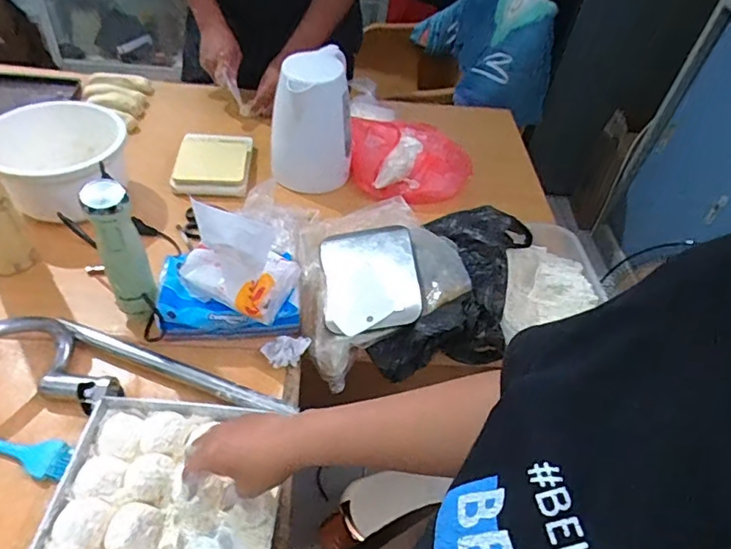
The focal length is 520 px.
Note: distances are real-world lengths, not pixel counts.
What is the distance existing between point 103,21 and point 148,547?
215.6 centimetres

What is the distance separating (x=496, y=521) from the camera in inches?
7.93

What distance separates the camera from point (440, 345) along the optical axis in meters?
0.698

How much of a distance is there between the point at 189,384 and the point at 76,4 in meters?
2.024

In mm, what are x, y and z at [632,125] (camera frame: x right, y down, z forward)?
(1045, -585, 2027)

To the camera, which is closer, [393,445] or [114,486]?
[393,445]

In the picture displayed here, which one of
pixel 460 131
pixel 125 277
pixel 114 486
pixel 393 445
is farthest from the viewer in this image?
pixel 460 131

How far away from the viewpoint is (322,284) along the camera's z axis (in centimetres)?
72.9

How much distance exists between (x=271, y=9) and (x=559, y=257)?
75.8 cm

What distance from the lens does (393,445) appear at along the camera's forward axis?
1.514 feet

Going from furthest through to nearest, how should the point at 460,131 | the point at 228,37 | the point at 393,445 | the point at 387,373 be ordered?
the point at 460,131 → the point at 228,37 → the point at 387,373 → the point at 393,445

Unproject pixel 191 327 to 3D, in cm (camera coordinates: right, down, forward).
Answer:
(-22.5, 6.9, 67.1)

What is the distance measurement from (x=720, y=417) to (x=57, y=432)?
64.6cm

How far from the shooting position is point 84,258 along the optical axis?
80.4cm

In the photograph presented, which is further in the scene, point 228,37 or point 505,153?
point 505,153

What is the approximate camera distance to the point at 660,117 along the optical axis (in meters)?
1.851

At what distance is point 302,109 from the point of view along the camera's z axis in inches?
33.10

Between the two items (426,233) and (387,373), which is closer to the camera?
(387,373)

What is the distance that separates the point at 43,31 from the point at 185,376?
206.8 centimetres

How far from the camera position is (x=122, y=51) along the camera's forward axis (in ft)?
6.994

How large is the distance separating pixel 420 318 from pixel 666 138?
1.623 m

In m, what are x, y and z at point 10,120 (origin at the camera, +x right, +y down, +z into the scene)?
(-0.593, -0.258, 0.866)

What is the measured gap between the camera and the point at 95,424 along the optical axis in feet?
1.932
